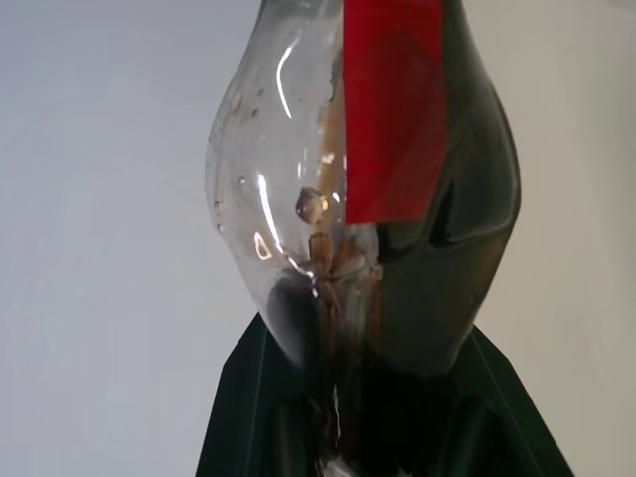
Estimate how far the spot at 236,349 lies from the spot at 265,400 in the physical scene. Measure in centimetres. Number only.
1.3
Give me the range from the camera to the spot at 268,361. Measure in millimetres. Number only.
68
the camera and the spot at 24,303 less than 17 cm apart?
no
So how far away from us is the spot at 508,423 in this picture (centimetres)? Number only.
6.2
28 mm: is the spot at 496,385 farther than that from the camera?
yes
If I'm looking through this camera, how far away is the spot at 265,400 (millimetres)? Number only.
63
